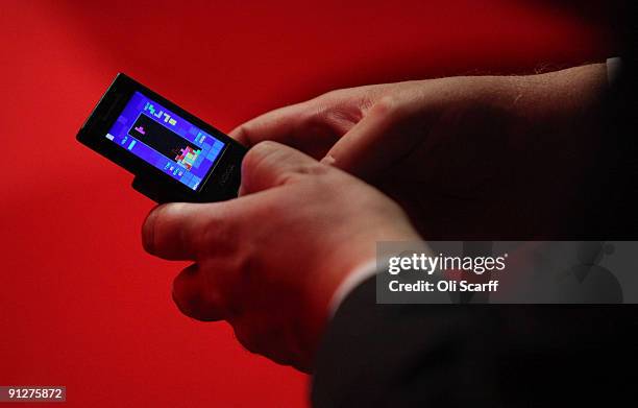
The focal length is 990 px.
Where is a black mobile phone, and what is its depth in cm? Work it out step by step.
Location: (163, 146)
Opposite edges: (94, 109), (238, 188)
Size in pixels = √((238 − 94)² + (188 − 109)²) = 164 px
Physical size ≈ 7.7 cm
Depth = focal length × physical size / size in pixels = 990 × 7.7 / 164 = 46.5 cm
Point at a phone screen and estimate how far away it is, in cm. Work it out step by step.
Location: (166, 141)
Opposite edges: (120, 114), (212, 167)
Size in pixels = √((212 − 120)² + (167 − 114)²) = 106 px
Physical size ≈ 5.0 cm
Depth = focal length × physical size / size in pixels = 990 × 5.0 / 106 = 46.7 cm
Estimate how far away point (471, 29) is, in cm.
61.3
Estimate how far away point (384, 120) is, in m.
0.448
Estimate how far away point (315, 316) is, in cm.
36.0
